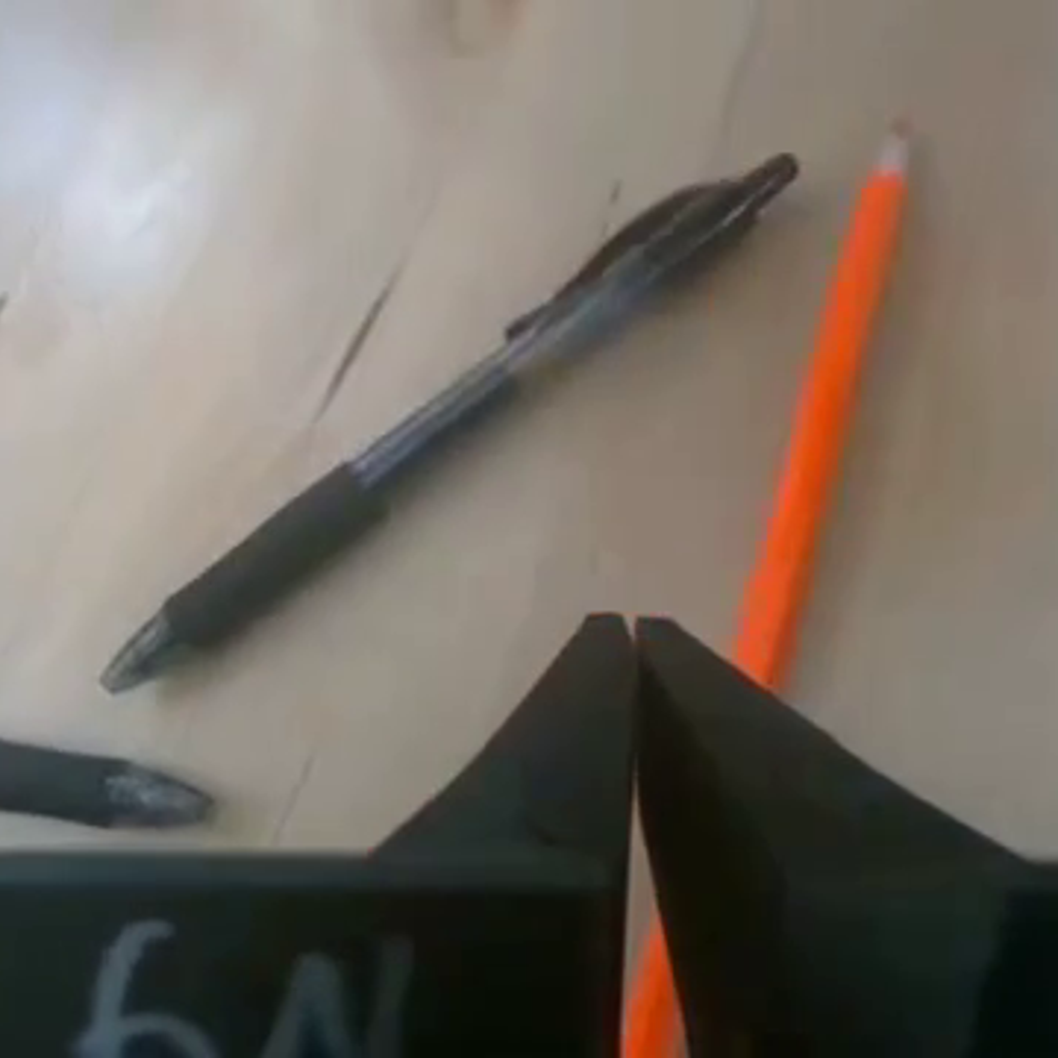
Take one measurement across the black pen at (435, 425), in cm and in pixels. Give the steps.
Actual size: about 14.5 cm
Endpoints: (105, 687), (776, 157)
Size in pixels = sqrt((776 - 105)^2 + (687 - 157)^2) = 855 px
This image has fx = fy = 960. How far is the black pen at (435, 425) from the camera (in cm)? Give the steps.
Distance = focal length * actual size / size in pixels = 960 * 14.5 / 855 = 16.3 cm
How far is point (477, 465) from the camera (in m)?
0.159
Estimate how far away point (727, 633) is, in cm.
13.9
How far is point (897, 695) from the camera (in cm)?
13.0
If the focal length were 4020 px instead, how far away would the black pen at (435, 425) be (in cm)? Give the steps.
Distance = focal length * actual size / size in pixels = 4020 * 14.5 / 855 = 68.2 cm
